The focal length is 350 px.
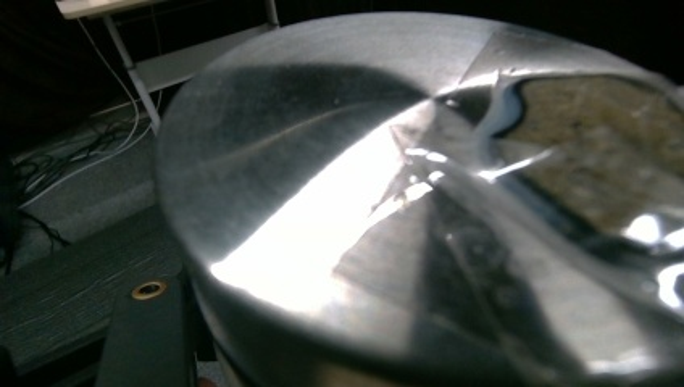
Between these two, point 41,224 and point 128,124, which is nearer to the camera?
point 41,224

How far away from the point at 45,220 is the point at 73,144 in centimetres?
58.6

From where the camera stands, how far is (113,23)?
1.493m

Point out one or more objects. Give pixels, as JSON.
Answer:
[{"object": "lid", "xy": [339, 194]}]

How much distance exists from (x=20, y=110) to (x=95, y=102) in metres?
0.304

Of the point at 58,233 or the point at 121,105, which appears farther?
the point at 121,105

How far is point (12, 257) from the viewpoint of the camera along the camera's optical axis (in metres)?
1.329

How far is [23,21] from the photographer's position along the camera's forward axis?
1428mm

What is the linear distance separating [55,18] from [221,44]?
2.256 ft

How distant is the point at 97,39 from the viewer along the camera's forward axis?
1637 millimetres

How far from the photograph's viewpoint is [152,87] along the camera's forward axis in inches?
66.37

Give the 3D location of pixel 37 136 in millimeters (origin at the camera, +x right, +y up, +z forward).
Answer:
(-1557, 295, 1776)

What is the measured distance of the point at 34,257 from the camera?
131.8 centimetres

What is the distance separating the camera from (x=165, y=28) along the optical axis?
172.7 cm

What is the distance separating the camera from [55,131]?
181.2 centimetres

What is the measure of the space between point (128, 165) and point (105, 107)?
432 millimetres

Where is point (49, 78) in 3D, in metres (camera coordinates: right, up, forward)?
(-1.363, 0.539, 1.616)
